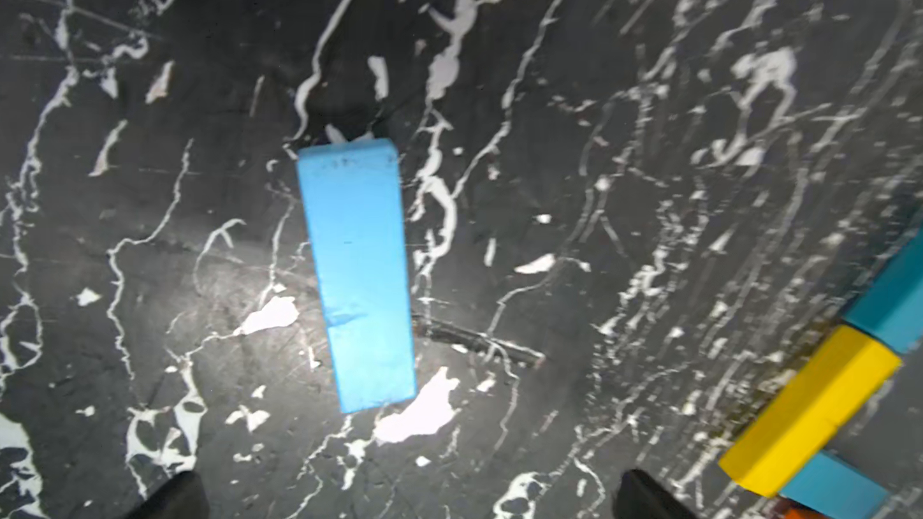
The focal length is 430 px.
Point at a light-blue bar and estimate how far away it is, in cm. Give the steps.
Location: (356, 274)
Edges: (343, 141), (389, 404)
Apparent span = sqrt((389 - 343)^2 + (404 - 141)^2) = 267 px
Actual span: about 8.9 cm
Depth = focal length * actual span / apparent span = 430 * 8.9 / 267 = 14.3 cm
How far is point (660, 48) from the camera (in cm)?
14.5
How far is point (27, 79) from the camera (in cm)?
11.3
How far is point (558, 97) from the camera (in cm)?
14.4
